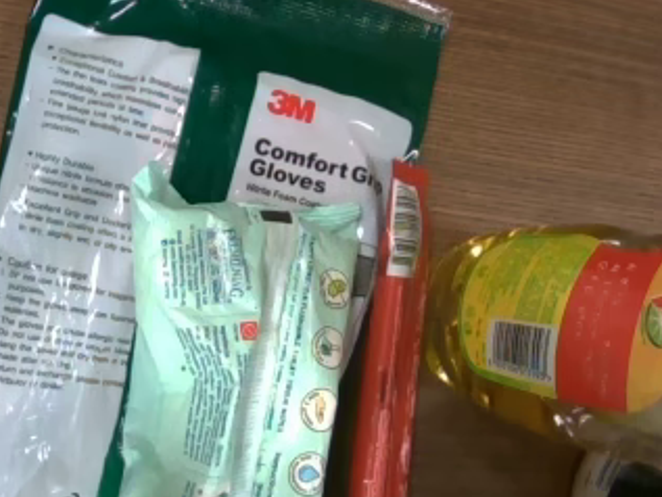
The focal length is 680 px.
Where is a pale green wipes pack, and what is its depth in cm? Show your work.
Position in the image: (245, 266)
Edge pixels: (131, 380), (333, 404)
Span in pixels = sqrt((333 - 131)**2 + (404 - 380)**2) = 203 px
True span ~ 6.3 cm
Distance from the camera = focal length * true span / span in pixels = 680 * 6.3 / 203 = 21.1 cm
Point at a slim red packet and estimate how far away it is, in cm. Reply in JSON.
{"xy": [385, 422], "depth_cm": 23.2}
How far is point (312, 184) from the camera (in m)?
0.227
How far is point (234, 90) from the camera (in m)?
0.221
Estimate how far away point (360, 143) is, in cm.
23.2
